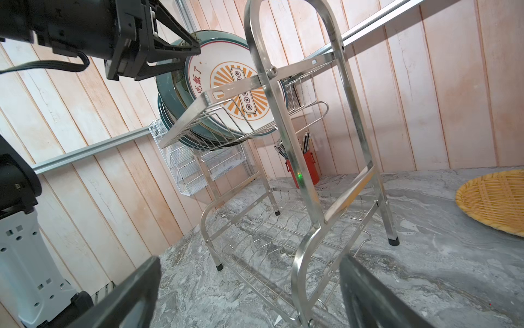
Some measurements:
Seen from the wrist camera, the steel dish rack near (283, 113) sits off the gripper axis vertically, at 4.2 centimeters up.
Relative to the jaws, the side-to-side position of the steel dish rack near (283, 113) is 3.8 centimeters right.
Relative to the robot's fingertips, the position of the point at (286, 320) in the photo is lower.
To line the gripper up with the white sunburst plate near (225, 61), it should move 3.8 centimeters left and 8.8 centimeters up.
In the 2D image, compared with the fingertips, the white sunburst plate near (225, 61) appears higher.
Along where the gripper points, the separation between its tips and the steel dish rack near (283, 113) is 13.0 centimeters.
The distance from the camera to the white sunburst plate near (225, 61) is 32.9 centimeters.
